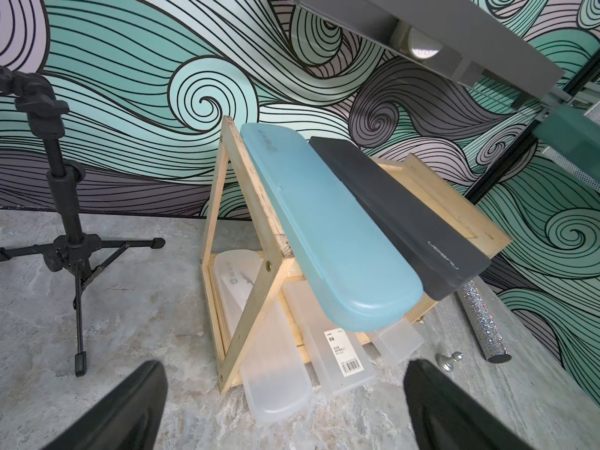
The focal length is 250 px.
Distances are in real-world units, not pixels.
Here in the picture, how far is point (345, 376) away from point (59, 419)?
295mm

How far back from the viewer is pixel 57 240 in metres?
0.261

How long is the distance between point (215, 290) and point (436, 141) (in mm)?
575

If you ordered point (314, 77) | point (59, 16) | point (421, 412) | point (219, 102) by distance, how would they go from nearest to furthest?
point (421, 412), point (59, 16), point (219, 102), point (314, 77)

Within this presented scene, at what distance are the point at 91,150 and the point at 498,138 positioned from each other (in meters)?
0.881

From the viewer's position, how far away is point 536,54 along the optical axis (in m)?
0.322

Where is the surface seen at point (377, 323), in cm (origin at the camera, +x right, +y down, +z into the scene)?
(4.5, 5.5, 15.3)

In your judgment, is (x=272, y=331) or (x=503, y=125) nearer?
(x=272, y=331)

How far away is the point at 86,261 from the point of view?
283mm

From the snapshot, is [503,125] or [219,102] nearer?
[219,102]

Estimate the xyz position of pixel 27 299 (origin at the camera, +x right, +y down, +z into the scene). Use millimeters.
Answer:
(-317, 81, 272)

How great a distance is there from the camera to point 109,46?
29.6cm

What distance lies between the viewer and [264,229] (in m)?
0.173

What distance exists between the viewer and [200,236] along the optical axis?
433mm

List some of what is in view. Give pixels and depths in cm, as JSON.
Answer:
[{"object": "black tripod stand", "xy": [74, 248], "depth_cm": 25.5}]

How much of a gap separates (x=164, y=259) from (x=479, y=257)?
39.2 centimetres

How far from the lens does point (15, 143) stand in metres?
0.317

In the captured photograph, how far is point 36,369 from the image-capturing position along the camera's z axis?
23.7cm
